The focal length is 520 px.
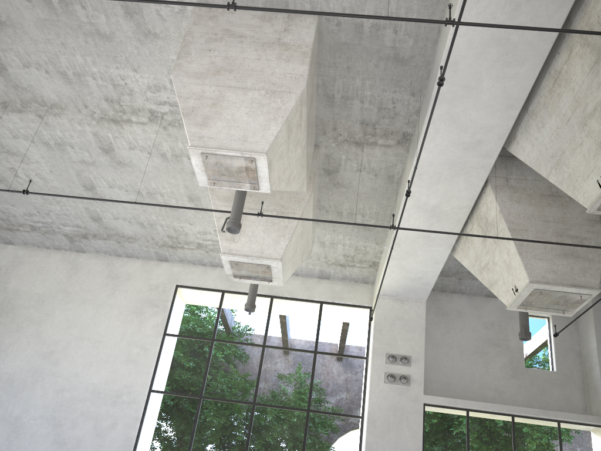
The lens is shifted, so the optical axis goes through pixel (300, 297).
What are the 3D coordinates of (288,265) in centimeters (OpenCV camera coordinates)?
(-24, -63, 1009)

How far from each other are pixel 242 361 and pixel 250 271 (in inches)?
917

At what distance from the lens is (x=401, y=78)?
28.7ft

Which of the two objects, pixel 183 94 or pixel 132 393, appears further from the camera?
pixel 132 393

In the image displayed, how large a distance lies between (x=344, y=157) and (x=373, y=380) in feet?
19.3

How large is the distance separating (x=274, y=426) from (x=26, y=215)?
15.7m

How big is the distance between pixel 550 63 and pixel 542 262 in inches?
128

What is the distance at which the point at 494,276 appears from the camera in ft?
33.5

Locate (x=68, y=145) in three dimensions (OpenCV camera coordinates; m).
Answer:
(-5.17, -3.37, 11.50)

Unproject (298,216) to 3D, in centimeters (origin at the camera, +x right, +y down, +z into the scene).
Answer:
(-4, -153, 976)

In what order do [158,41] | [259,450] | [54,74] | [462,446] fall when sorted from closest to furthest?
1. [158,41]
2. [54,74]
3. [259,450]
4. [462,446]

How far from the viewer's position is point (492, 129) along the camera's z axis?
27.9ft

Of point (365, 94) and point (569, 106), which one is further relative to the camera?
point (365, 94)

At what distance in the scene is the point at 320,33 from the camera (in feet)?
26.8

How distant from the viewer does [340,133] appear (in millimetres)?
10084

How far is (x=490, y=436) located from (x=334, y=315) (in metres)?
12.1

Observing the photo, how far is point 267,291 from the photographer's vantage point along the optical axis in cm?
1552

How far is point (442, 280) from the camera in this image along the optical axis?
48.7ft

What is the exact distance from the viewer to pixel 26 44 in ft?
29.9

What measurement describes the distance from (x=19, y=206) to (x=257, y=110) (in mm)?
10072

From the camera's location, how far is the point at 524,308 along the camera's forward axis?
9689 millimetres

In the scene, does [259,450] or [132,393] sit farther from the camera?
[259,450]

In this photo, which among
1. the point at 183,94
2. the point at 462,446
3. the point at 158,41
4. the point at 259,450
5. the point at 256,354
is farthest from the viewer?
the point at 256,354
